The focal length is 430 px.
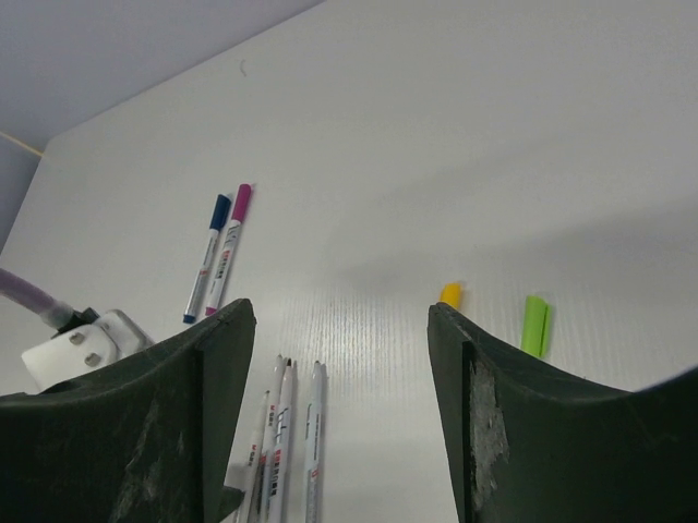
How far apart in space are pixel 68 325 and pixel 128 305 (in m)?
0.297

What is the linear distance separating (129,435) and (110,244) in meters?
0.552

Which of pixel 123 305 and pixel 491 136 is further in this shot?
pixel 123 305

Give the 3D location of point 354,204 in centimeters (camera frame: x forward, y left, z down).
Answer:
(37.7, 0.2, -4.8)

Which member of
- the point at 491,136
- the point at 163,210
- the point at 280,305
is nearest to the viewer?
the point at 491,136

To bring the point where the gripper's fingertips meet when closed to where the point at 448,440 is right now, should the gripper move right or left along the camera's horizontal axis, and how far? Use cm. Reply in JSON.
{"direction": "right", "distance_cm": 2.9}

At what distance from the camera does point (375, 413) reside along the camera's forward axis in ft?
0.966

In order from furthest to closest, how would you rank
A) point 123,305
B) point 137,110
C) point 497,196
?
point 137,110 > point 123,305 > point 497,196

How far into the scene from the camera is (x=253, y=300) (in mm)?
389

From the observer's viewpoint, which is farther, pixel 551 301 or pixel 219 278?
pixel 219 278

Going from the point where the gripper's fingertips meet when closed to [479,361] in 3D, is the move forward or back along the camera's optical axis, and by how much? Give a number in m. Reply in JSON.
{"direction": "back", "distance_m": 0.057}

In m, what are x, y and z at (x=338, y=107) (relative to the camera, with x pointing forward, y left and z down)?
(0.440, 0.019, -0.155)

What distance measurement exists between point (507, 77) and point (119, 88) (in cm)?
59.9

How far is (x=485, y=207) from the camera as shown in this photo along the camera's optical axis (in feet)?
1.040

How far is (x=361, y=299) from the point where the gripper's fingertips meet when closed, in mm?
187

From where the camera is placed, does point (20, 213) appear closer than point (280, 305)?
No

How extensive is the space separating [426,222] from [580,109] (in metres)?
0.139

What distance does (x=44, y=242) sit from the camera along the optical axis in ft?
2.076

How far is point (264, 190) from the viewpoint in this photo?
44.3 cm

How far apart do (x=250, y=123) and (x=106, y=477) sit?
488 millimetres

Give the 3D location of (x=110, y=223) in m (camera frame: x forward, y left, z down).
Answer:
(0.561, 0.325, -0.046)

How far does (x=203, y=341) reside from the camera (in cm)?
10.3

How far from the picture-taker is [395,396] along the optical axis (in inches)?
11.54

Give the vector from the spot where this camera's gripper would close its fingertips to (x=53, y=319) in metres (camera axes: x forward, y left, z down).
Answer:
(0.051, 0.140, 0.012)

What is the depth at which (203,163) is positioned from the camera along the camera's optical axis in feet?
1.686

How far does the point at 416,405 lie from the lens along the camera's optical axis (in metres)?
0.284

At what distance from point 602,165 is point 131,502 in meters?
0.316
